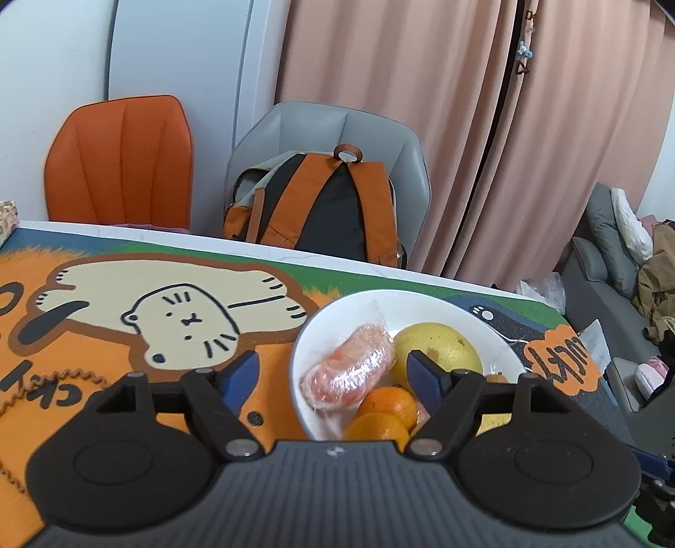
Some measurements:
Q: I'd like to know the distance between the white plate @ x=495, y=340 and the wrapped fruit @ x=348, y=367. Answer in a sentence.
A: Going straight from the white plate @ x=495, y=340 to the wrapped fruit @ x=348, y=367 covers 157 mm.
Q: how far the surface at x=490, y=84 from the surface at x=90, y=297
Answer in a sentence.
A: The surface at x=490, y=84 and the surface at x=90, y=297 sit about 1532 mm from each other.
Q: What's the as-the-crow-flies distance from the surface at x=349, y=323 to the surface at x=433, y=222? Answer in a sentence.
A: The straight-line distance between the surface at x=349, y=323 and the surface at x=433, y=222 is 1359 mm.
